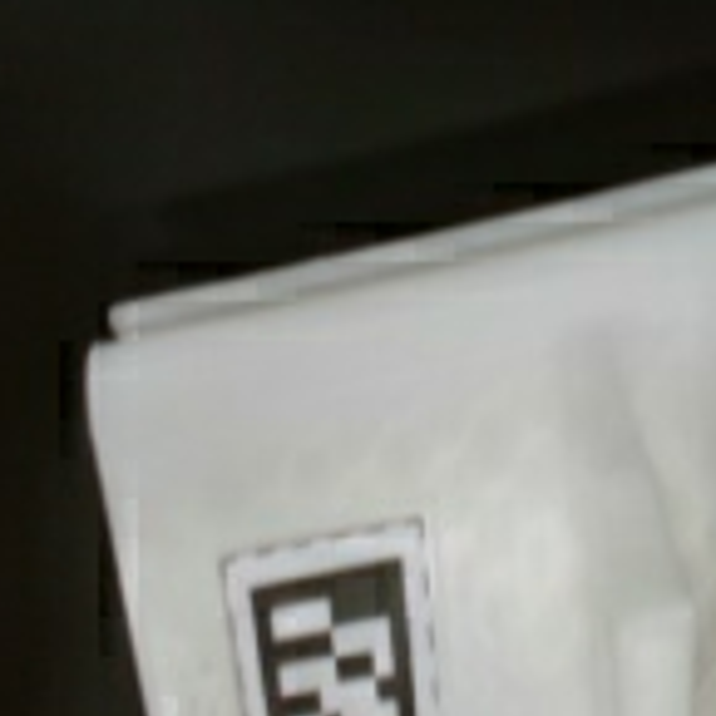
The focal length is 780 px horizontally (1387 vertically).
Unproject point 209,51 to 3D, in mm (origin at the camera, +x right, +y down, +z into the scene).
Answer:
(-18, -21, 100)

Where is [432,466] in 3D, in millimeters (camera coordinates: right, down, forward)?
(9, 8, 97)

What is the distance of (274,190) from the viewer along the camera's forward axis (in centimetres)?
10.3

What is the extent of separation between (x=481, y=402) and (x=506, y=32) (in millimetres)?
26

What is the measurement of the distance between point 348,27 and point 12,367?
5.4cm

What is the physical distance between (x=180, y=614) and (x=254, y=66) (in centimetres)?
4.1

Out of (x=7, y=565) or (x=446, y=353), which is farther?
(x=7, y=565)

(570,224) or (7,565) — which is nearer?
(570,224)

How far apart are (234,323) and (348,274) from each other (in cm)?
1.4

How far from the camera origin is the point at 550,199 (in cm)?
10.0

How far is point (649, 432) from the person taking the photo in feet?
0.30

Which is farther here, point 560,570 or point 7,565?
point 7,565

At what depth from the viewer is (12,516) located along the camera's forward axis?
0.12m

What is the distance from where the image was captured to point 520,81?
3.84 inches

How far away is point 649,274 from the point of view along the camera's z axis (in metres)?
0.09

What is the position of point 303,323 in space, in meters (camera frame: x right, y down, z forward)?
(-0.007, -0.002, 0.095)

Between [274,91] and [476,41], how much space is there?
26 mm

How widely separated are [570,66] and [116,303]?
0.06 meters

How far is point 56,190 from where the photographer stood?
106 mm

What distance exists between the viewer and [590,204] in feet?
0.31

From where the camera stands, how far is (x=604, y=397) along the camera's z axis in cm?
9.3
